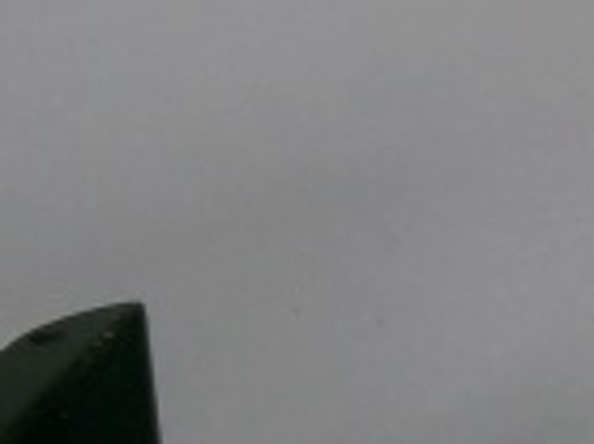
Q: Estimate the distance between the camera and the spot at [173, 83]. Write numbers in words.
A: two hundred fourteen millimetres
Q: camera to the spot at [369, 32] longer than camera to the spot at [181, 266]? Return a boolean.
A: true
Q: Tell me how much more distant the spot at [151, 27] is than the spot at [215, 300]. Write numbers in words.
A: forty-nine millimetres
